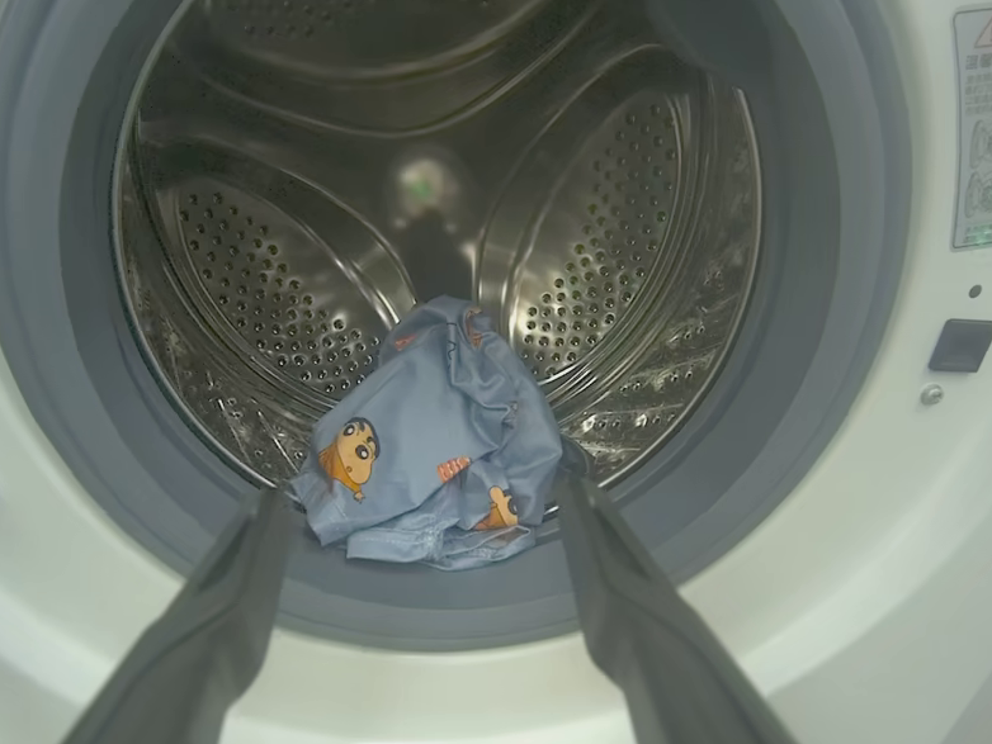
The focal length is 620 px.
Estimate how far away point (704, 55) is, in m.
0.239
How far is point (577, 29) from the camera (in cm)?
49.5
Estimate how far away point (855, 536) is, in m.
0.296
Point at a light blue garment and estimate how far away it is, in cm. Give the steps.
Pixel: (428, 475)
Opposite edges: (364, 558), (521, 362)
Span in pixels = √((521 - 364)² + (558 - 362)²) = 251 px
True span ≈ 14.9 cm
Depth = focal length × true span / span in pixels = 620 × 14.9 / 251 = 36.8 cm
